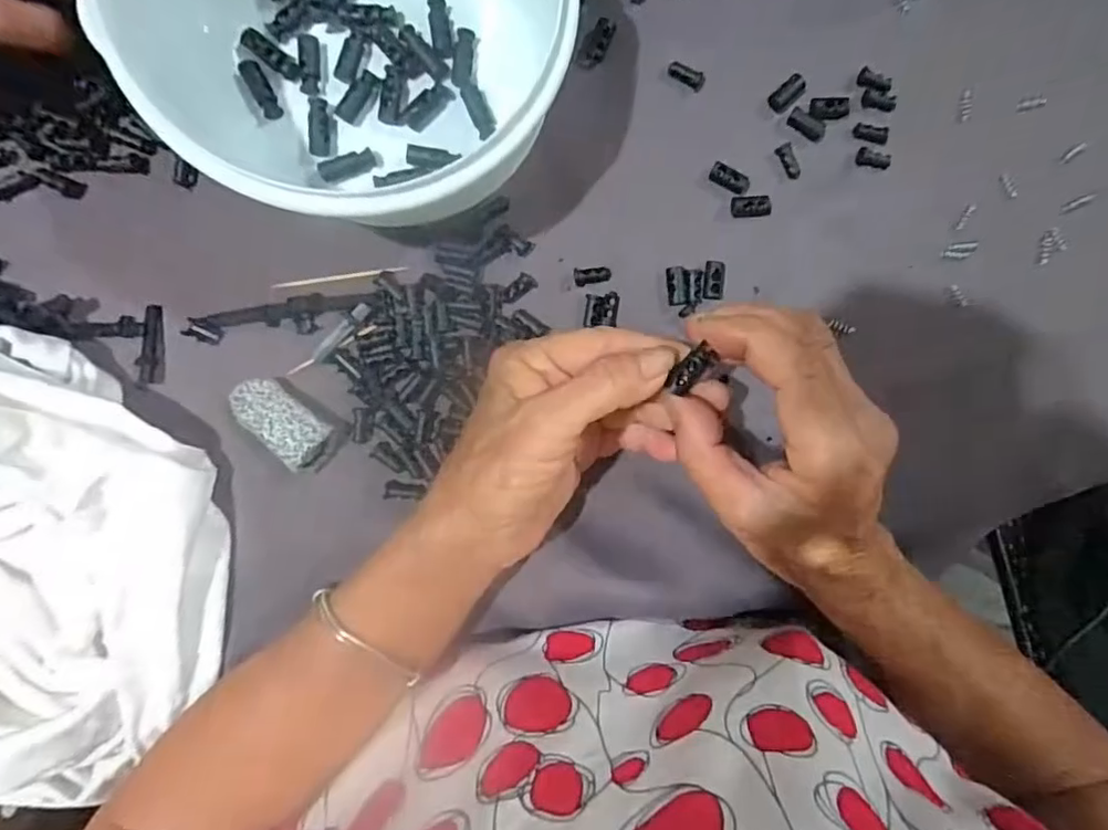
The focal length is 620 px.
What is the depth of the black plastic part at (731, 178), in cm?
30.3
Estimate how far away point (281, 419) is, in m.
0.271
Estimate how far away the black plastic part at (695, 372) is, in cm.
24.7
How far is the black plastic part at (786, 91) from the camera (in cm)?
30.4
